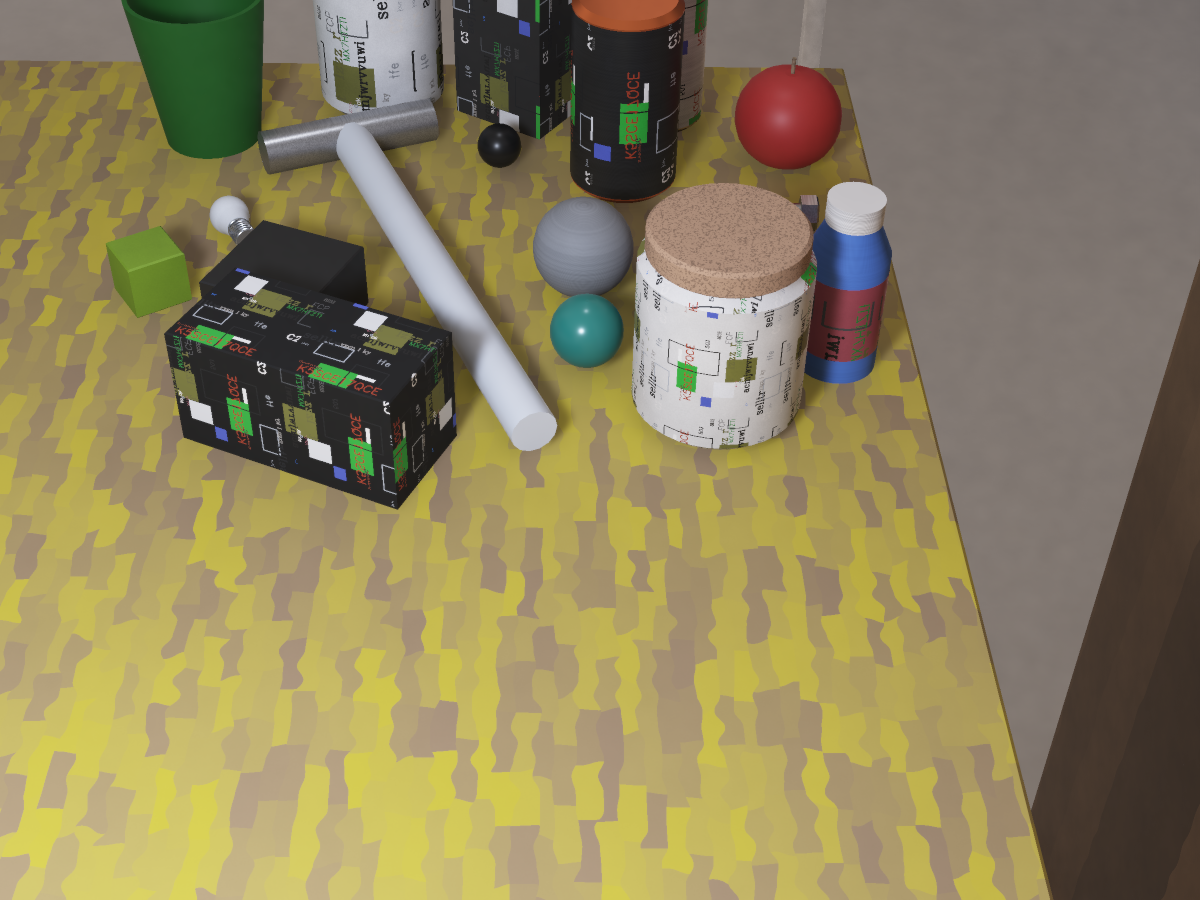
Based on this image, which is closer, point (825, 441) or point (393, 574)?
point (393, 574)

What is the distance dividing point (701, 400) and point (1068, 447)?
5.002ft

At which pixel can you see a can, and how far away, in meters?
(625, 96), 0.988 meters

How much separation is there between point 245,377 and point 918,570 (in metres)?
0.336

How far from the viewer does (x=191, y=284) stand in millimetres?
969

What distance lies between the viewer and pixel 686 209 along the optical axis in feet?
2.742

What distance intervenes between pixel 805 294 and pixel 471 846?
31.2 cm

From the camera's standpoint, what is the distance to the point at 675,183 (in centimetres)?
105.9

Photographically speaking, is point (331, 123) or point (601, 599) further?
point (331, 123)

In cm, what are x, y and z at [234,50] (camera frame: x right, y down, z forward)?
(-22.0, -24.1, 102.1)

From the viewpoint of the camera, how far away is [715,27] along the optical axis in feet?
10.261

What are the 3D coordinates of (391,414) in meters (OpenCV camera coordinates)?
(-0.097, -0.017, 0.791)

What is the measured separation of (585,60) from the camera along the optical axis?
38.75 inches

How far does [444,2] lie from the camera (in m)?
3.182

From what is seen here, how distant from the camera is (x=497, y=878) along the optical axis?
0.673 m

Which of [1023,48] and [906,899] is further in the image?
[1023,48]

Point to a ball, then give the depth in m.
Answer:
(583,247), 0.926 m

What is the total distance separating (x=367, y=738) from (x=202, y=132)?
19.03 inches

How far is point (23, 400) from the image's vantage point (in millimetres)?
889
